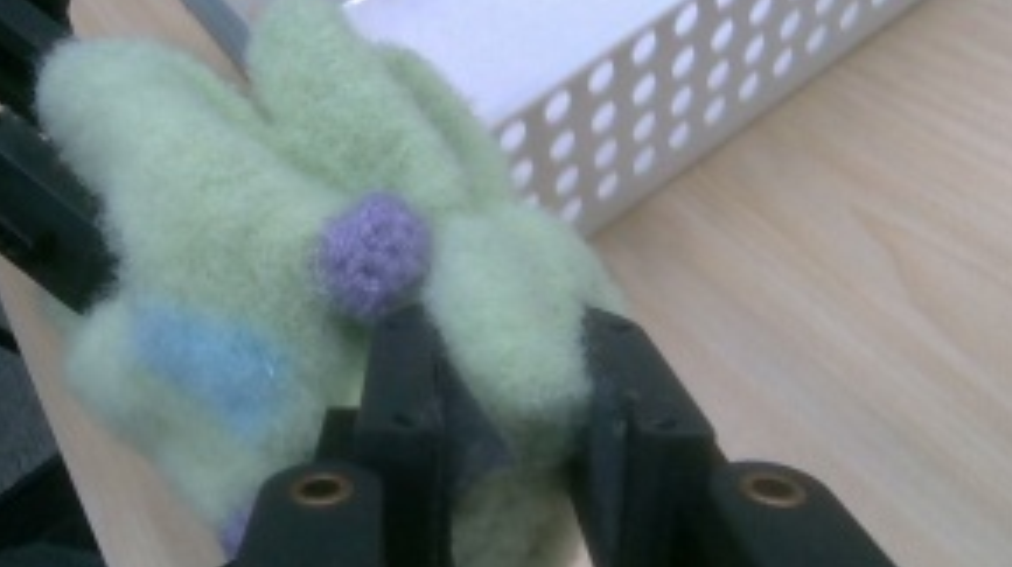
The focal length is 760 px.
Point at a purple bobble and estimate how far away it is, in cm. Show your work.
Pixel: (376, 236)
Edge pixels: (326, 288), (422, 224)
Apparent span = sqrt((422 - 326)^2 + (288 - 224)^2) = 115 px
Real span ≈ 1.4 cm
Depth = focal length * real span / apparent span = 760 * 1.4 / 115 = 9.3 cm
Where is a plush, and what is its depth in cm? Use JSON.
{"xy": [309, 201], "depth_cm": 8.9}
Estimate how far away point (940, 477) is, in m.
0.195
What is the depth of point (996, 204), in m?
0.229
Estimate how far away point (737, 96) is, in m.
0.246
